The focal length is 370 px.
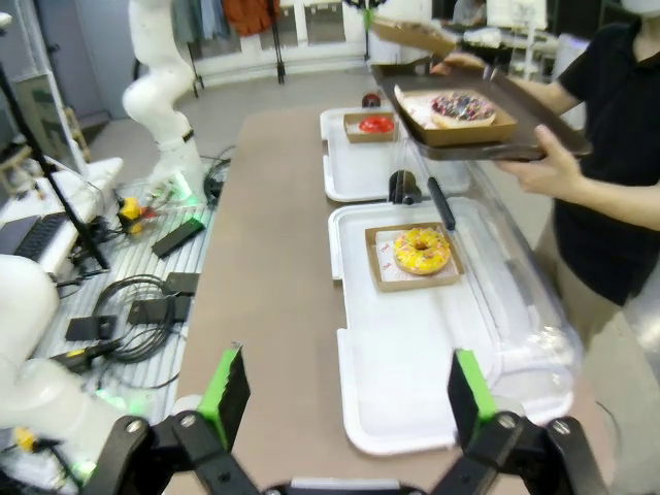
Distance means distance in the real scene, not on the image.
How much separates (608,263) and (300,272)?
59.5 centimetres

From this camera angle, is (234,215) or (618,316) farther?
(618,316)

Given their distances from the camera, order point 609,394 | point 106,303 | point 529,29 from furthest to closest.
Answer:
point 529,29
point 609,394
point 106,303

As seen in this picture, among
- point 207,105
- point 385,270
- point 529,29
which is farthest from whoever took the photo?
point 207,105

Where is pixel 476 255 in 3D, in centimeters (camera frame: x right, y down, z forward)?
(25.5, -0.2, 61.8)

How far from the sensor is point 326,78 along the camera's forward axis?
368.8 centimetres

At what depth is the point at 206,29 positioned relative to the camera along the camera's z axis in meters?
3.215

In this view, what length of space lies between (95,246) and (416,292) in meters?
0.691

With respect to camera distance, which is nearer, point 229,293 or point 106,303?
point 229,293

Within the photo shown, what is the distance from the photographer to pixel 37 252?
2.844ft

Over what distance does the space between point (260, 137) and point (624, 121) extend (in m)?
0.906

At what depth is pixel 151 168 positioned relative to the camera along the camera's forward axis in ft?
8.790

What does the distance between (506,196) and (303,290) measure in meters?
2.023

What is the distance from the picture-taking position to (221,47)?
3530 millimetres

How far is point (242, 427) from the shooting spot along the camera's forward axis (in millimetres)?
449

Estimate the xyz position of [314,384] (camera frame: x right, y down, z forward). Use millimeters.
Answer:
(-23, 173, 488)

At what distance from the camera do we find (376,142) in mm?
923

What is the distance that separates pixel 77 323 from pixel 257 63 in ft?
12.399

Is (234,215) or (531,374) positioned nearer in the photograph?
(531,374)

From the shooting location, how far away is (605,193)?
1.301 feet

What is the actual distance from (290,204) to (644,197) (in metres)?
0.651

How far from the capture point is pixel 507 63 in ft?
8.899

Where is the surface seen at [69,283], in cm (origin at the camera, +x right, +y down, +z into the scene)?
(-65.9, 6.7, 78.3)
